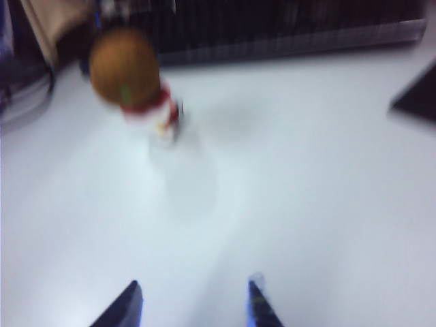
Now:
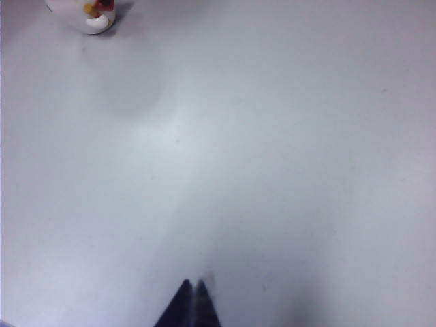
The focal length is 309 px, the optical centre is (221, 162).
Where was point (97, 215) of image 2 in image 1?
[164, 312]
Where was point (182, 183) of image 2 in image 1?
[237, 290]
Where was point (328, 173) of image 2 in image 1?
[364, 297]
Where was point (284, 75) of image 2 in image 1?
[323, 197]
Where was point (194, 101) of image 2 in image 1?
[246, 212]
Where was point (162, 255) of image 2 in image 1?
out of view
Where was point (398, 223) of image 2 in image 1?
out of view
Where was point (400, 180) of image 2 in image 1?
[426, 311]
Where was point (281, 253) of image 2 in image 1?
out of view
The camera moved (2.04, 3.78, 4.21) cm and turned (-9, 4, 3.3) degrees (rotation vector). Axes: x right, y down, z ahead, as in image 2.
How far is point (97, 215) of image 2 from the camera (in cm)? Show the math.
Same point in image 1: (164, 312)
Lens distortion: small
With the camera's turn undone = (164, 312) rotated by (9, -4, -3.3) degrees = (153, 261)
Shift in x = 153 - 97 = 56 px
Pixels from centre = 153 - 221 = -68 px
Depth = (focal length · move right - pixels from centre · move ahead) / shift = (309 · 2.04 - (-68) · 4.21) / 56 = (630.36 - (-286.28)) / 56 = 916.64 / 56 = 16.4 cm
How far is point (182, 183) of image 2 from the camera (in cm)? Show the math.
Same point in image 1: (237, 290)
Lens distortion: small
With the camera's turn undone = (237, 290) rotated by (9, -4, -3.3) degrees = (221, 236)
Shift in y = 236 - 183 = 53 px
Pixels from centre = 236 - 162 = 74 px
Depth = (focal length · move down - pixels from centre · move ahead) / shift = (309 · 3.78 - 74 · 4.21) / 53 = (1168.02 - 311.54) / 53 = 856.48 / 53 = 16.2 cm
